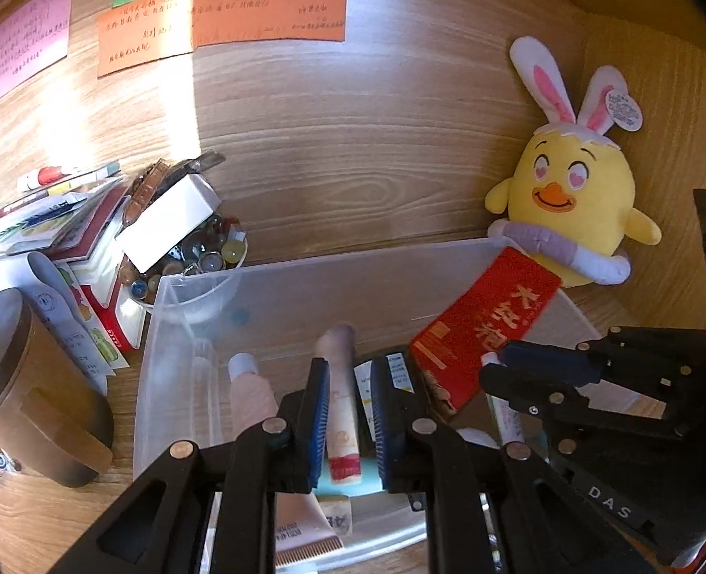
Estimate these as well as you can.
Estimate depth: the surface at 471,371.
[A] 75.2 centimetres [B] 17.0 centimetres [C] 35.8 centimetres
B

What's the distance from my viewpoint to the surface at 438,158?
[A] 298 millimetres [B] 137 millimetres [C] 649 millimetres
A

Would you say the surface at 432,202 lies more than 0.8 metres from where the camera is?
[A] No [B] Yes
A

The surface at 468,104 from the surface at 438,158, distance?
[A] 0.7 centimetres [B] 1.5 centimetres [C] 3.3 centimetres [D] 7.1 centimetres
D

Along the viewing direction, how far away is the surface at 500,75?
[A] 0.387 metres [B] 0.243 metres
B

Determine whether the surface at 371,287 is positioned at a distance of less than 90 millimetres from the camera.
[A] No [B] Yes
A

